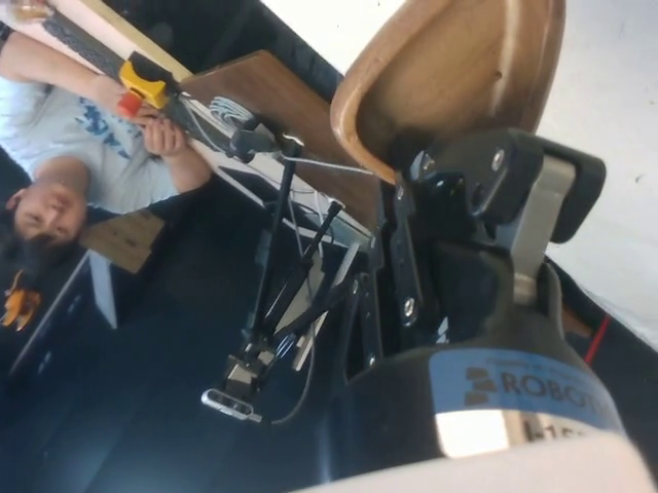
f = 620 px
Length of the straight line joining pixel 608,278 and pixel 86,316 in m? 3.67 metres.
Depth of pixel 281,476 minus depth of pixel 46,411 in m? -1.49 metres.
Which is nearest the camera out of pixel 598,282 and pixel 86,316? Pixel 598,282.
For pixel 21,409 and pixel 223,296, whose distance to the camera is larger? Pixel 21,409.
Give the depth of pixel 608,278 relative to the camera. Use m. 0.75 metres.
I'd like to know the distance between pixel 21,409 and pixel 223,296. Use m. 1.83 metres.
